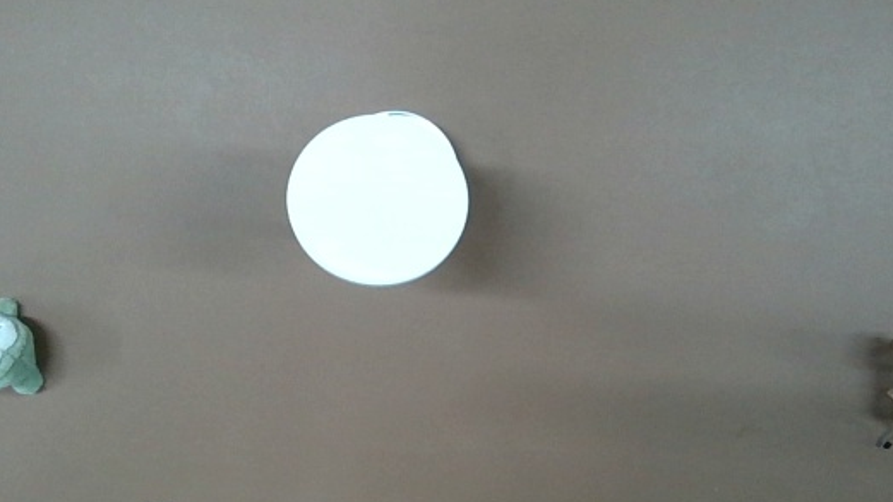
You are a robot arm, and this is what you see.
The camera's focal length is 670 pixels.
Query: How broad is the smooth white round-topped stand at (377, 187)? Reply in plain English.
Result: About 4.4 inches across.
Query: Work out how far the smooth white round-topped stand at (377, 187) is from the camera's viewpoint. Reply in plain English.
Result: The depth is 16.5 inches.
